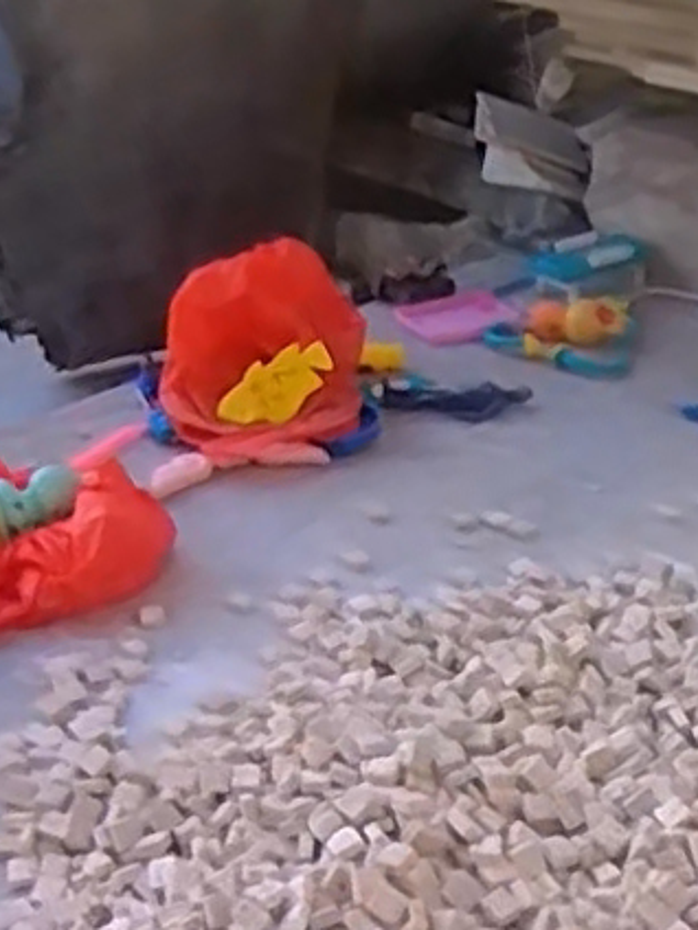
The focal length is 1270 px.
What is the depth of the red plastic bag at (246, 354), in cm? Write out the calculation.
Edges: (273, 239), (272, 460)
Physical span: about 18.3 cm
Span in the image = sqrt((273 - 272)^2 + (460 - 239)^2) = 221 px
Depth = focal length * physical span / span in the image = 1270 * 18.3 / 221 = 105.2 cm
